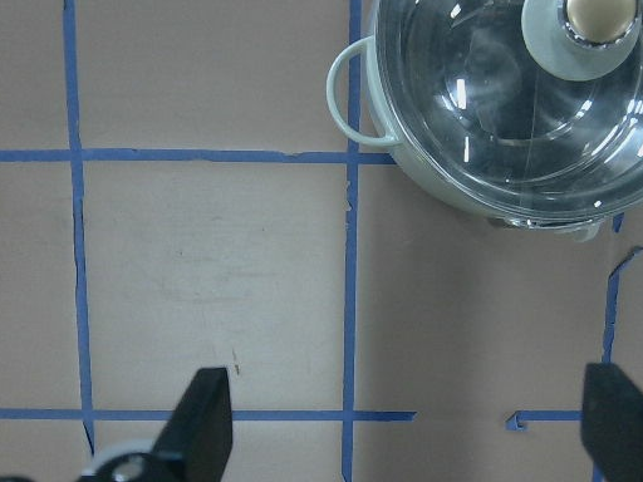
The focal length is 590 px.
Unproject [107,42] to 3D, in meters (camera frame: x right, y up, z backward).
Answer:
(-0.179, 0.167, -0.505)

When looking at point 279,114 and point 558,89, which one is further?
point 279,114

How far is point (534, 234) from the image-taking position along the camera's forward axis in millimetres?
510

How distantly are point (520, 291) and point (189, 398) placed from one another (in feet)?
1.451

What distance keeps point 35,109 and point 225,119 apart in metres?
0.160

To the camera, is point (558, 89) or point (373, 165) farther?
point (373, 165)

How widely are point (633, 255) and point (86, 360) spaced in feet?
1.645

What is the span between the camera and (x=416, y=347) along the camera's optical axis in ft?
1.736

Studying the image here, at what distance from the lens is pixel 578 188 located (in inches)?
15.60

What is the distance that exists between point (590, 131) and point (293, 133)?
0.797 ft

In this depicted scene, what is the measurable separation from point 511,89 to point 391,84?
5.23 inches

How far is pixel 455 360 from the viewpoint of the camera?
0.529m

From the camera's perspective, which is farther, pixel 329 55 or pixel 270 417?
pixel 270 417

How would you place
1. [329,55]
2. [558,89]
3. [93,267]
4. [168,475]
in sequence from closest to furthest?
[168,475] → [558,89] → [329,55] → [93,267]

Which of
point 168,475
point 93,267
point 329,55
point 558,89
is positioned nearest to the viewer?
point 168,475

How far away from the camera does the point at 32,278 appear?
0.536 m

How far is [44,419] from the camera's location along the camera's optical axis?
55.4 cm

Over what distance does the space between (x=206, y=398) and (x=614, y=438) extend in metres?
0.088

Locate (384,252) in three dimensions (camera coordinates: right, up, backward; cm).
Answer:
(5.6, -1.1, -51.9)

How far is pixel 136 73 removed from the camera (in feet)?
1.666

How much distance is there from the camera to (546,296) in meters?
0.517

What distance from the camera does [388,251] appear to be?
1.703ft

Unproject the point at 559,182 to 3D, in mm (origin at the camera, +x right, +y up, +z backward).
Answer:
(178, 44, -429)
